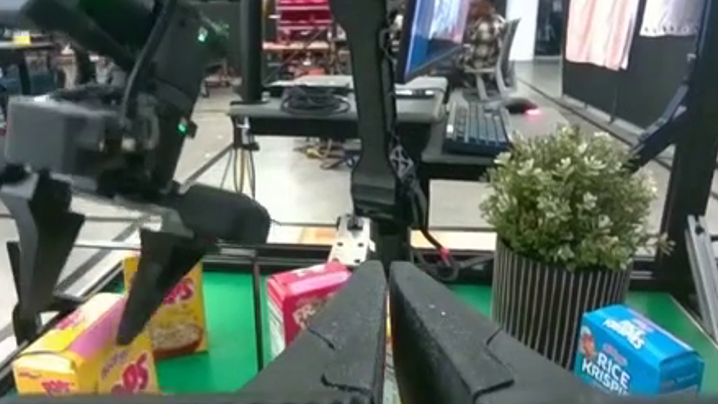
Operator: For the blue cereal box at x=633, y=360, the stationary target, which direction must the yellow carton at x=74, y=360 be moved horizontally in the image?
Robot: right
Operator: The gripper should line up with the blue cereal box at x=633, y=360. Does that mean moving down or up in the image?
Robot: down
